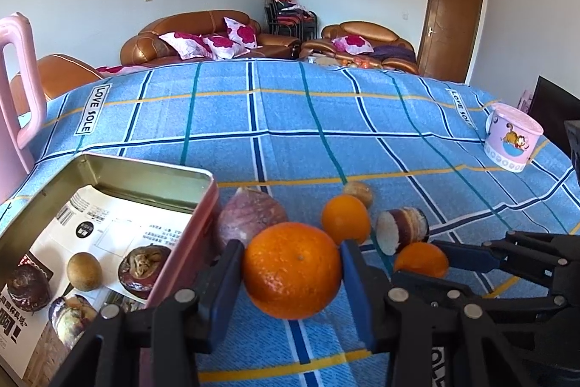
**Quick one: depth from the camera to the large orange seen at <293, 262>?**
102 millimeters.

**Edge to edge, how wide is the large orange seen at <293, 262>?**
42 millimeters.

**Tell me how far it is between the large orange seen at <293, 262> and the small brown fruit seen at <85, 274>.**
135 millimeters.

